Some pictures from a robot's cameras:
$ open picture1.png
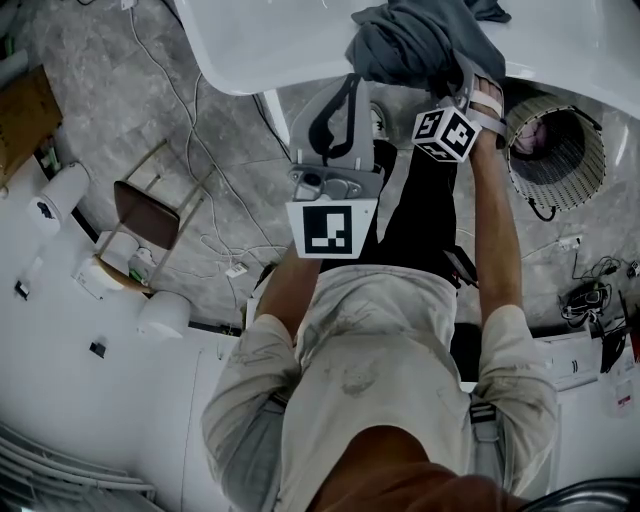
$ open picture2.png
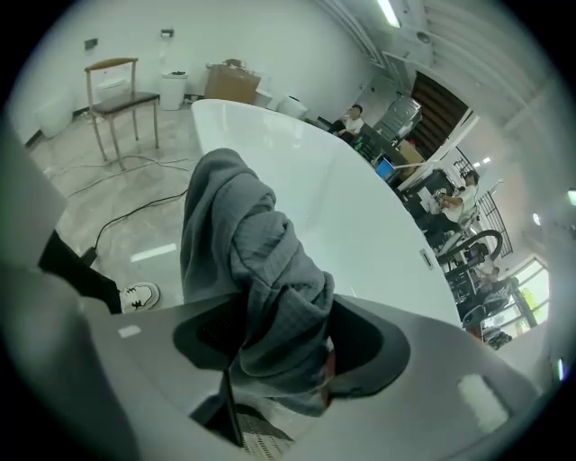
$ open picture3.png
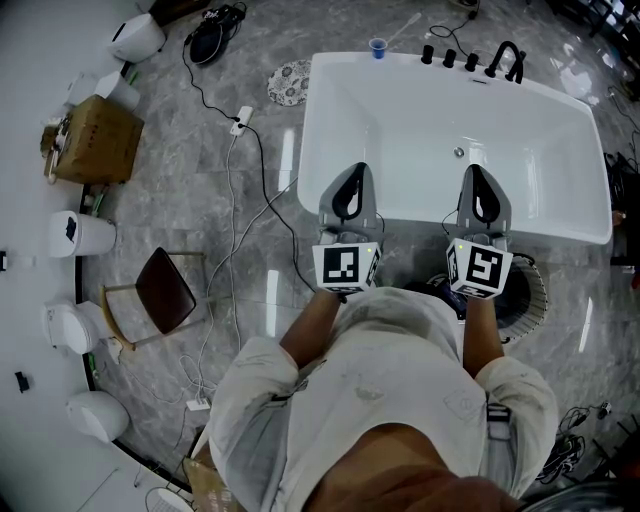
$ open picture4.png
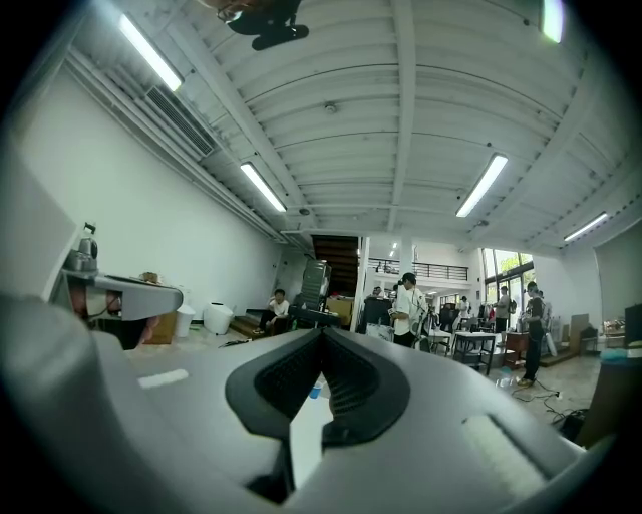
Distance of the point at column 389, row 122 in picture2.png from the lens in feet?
about 6 ft
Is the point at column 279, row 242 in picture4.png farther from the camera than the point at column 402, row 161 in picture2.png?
yes
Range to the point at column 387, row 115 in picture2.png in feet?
about 6 ft
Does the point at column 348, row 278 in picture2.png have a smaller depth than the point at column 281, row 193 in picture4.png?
yes
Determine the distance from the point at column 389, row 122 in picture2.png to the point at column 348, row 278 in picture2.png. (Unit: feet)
about 10 ft
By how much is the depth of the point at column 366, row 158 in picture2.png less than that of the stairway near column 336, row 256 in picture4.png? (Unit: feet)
6 ft
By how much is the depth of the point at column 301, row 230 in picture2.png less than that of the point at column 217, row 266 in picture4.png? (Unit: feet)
7 ft
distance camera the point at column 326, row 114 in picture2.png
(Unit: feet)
about 10 ft
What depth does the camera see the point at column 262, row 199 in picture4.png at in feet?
about 10 ft
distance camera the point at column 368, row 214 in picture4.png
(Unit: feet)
about 10 ft
